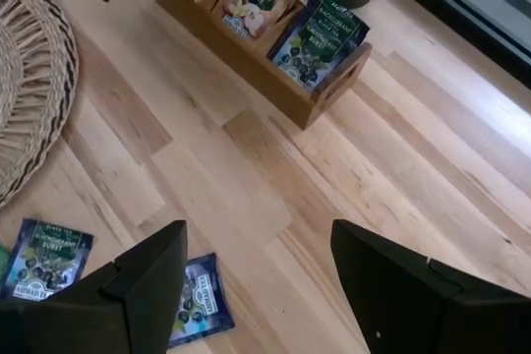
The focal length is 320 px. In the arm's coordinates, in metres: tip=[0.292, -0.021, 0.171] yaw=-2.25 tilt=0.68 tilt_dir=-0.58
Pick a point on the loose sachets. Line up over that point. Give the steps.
Loose sachets: pixel (205, 303)
Spot straight below the gripper: (266, 264)
Offset right in the picture ≈ -0.052 m
Offset up in the picture ≈ -0.031 m
Picture right, in the arm's axes = (cos(yaw), sin(yaw)) = (cos(-2.25), sin(-2.25)) = (-0.628, -0.778)
Picture up, in the arm's axes = (-sin(yaw), cos(yaw)) = (0.778, -0.628)
Move = offset right × picture right + offset up × picture up = -0.052 × (-0.628, -0.778) + (-0.031) × (0.778, -0.628) = (0.009, 0.060) m
Goal = tip + move = (0.292, -0.021) + (0.009, 0.060) = (0.301, 0.039) m
Length of the move = √(0.009² + 0.060²) = 0.061 m
Lined up already (within 0.02 m)? 0.061 ≥ 0.02, so no
